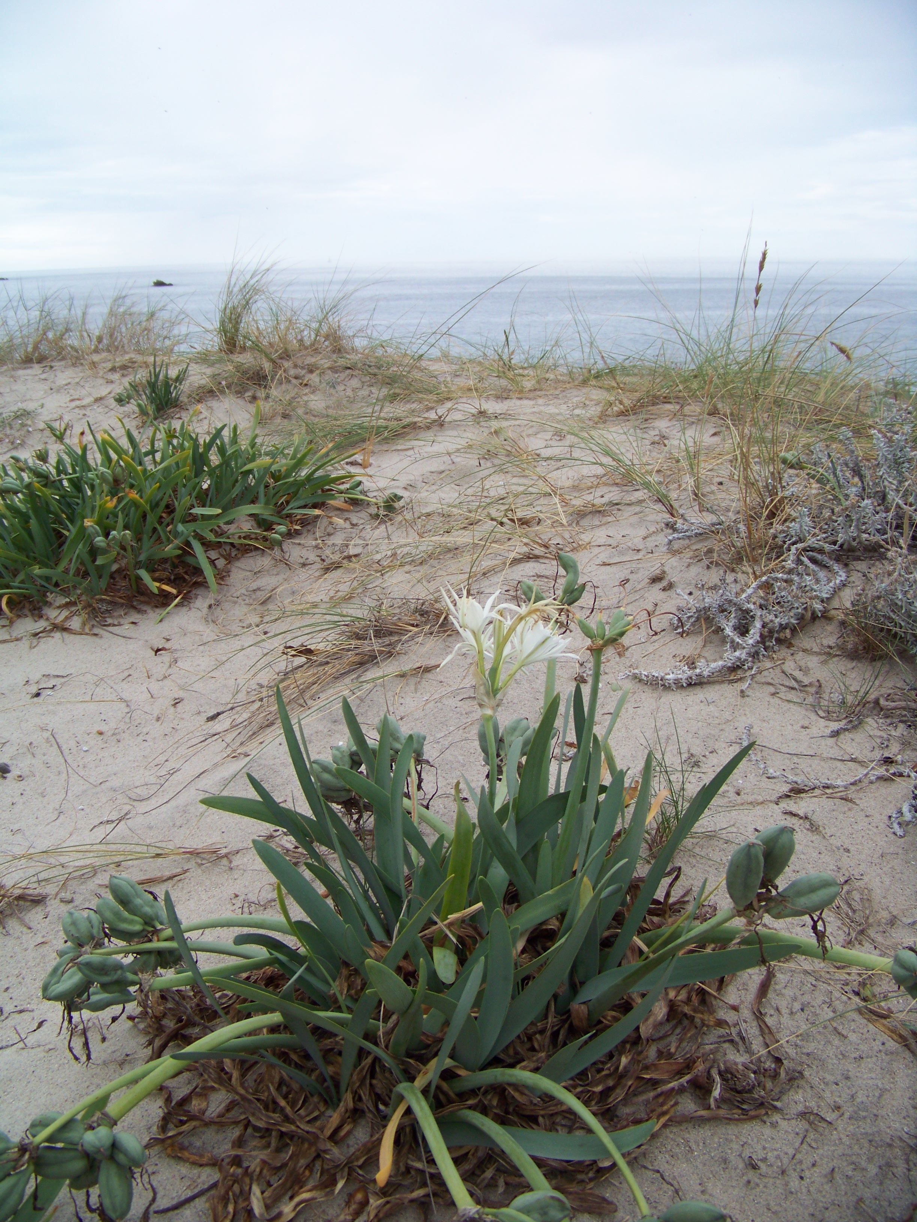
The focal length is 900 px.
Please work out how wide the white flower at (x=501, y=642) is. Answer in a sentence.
In reality, the white flower at (x=501, y=642) is 77 millimeters wide.
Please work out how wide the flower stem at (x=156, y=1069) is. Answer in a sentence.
In reality, the flower stem at (x=156, y=1069) is 13 millimeters wide.
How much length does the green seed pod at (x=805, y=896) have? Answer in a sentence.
The actual length of the green seed pod at (x=805, y=896) is close to 39 millimeters.
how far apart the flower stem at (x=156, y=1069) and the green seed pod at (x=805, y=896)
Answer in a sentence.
From the flower stem at (x=156, y=1069) to the green seed pod at (x=805, y=896) it is 362 millimeters.
